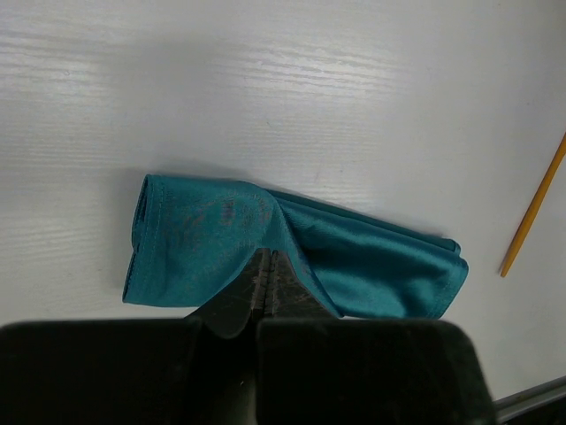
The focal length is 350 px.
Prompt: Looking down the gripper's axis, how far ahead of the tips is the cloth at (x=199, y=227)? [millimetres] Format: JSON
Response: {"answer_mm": 35}

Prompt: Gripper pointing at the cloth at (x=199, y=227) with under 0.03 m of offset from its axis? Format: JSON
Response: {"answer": false}

